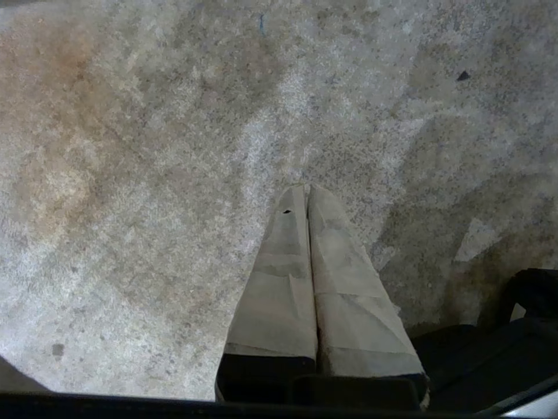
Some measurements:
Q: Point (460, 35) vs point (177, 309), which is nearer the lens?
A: Point (460, 35).
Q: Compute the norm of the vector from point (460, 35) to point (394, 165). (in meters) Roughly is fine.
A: Approximately 0.17 m.
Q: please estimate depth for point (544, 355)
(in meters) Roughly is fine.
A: Approximately 0.30 m.
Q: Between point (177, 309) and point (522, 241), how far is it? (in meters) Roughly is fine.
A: Approximately 0.48 m.
